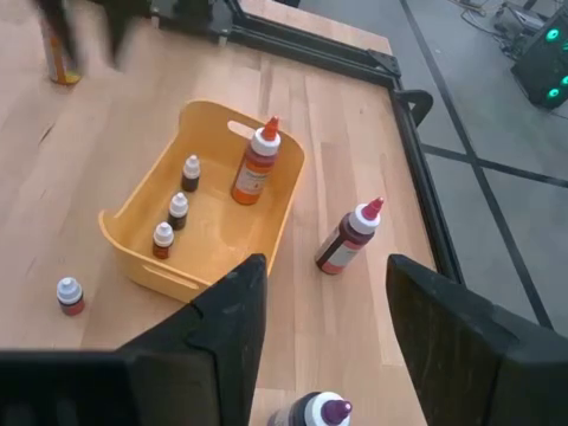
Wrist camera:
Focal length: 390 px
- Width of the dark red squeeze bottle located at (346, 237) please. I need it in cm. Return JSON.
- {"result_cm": 3.3}
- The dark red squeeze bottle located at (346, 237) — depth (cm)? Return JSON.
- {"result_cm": 38.3}
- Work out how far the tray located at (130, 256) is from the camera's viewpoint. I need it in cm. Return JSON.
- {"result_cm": 30.1}
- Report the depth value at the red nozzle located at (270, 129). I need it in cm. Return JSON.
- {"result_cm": 37.9}
